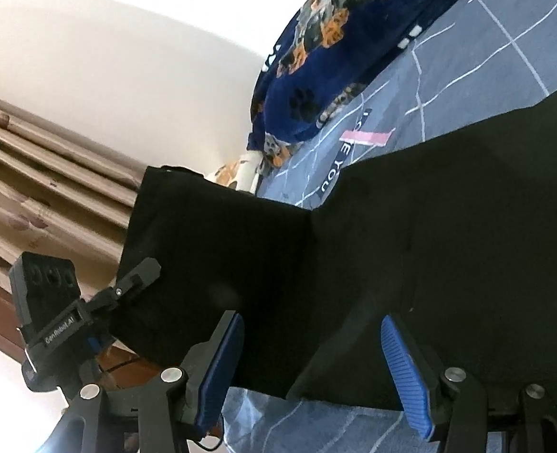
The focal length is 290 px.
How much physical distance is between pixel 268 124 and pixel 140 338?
1.706ft

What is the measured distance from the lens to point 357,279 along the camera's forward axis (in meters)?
0.229

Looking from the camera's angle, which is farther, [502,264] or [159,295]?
[159,295]

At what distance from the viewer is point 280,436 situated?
0.203m

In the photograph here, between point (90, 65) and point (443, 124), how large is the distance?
1032mm

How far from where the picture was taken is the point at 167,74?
2.421ft

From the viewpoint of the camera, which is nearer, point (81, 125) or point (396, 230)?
point (396, 230)

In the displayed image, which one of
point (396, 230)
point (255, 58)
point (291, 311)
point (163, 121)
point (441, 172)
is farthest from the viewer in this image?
point (163, 121)

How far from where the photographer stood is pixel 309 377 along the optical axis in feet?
0.748

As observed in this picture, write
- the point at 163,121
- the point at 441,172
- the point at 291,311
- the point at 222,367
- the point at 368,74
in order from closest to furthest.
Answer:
the point at 222,367 → the point at 441,172 → the point at 291,311 → the point at 368,74 → the point at 163,121

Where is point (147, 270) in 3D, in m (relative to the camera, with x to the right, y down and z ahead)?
(-0.101, 0.032, 0.208)

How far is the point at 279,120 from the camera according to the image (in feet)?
1.883

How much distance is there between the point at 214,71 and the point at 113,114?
500 mm

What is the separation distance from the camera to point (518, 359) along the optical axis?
0.290ft

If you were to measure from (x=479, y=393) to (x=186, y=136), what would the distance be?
1.053 meters

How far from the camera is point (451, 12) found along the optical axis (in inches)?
10.11

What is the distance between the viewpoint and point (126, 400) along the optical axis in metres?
0.066

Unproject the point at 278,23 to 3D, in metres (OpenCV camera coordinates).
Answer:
(-0.014, -0.460, 0.550)

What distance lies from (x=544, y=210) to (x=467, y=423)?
121 mm

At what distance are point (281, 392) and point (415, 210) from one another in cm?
19.9

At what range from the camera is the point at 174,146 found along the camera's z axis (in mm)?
1026

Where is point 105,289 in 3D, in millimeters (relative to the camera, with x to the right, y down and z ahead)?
(-132, 45, 191)

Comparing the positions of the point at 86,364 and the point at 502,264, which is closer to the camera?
the point at 502,264
